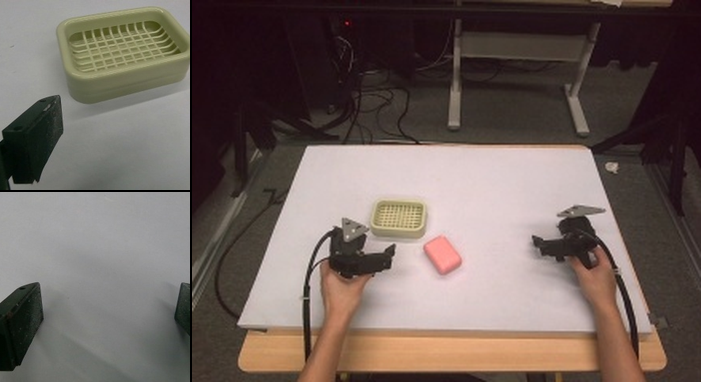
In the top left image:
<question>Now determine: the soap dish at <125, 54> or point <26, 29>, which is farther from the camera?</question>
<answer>point <26, 29></answer>
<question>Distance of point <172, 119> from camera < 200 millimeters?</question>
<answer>yes</answer>
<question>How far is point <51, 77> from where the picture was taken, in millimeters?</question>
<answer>about 177 millimeters</answer>
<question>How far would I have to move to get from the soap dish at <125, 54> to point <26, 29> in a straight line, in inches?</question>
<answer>about 5.3 inches</answer>
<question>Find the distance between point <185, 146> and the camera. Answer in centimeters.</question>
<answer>about 13.1 centimeters</answer>
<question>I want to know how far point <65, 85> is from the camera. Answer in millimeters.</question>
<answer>about 171 millimeters</answer>
